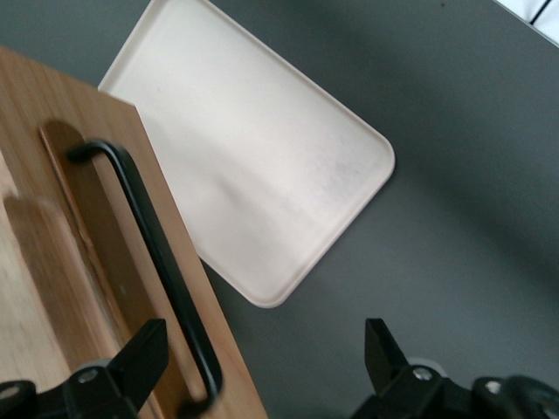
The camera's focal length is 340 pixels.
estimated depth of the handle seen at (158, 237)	18.8 cm
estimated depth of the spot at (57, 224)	17.1 cm
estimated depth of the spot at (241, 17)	42.4 cm
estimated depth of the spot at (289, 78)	42.0 cm
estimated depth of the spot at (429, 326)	41.5 cm
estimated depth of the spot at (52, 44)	48.3 cm
